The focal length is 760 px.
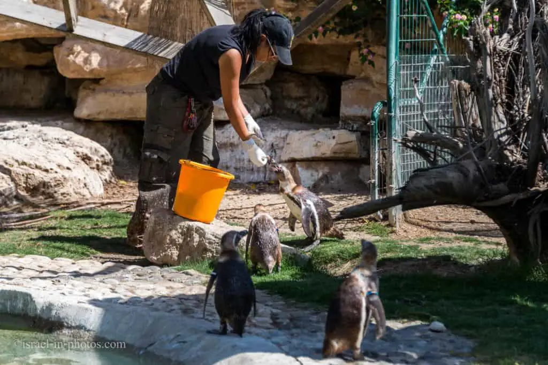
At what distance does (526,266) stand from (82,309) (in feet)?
11.4

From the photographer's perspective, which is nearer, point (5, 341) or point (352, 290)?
point (352, 290)

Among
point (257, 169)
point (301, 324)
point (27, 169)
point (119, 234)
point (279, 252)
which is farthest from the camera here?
point (257, 169)

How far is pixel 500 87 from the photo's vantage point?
6.53 metres

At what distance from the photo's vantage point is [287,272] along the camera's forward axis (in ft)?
21.7

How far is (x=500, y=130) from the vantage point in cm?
600

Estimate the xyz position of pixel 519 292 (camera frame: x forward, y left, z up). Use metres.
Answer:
(5.59, -1.82, -0.82)

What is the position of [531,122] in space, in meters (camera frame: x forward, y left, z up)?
(5.89, -2.01, 0.47)

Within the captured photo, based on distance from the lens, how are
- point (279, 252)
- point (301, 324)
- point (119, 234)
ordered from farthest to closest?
point (119, 234)
point (279, 252)
point (301, 324)

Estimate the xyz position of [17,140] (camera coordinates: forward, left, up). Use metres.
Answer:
(11.06, 3.76, 0.62)

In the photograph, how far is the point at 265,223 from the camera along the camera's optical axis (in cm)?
659

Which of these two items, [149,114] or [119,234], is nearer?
[149,114]

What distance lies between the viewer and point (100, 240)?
7992mm

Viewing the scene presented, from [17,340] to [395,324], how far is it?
2550 mm

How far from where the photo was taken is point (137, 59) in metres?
12.3

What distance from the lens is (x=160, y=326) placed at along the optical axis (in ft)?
15.6

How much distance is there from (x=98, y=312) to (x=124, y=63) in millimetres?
7871

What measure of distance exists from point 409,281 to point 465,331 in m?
1.37

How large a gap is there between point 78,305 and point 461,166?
3.08 meters

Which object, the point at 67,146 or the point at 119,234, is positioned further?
the point at 67,146

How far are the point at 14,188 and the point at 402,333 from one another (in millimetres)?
6536

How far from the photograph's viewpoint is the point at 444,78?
875cm

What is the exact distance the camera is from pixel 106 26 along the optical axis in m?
8.66
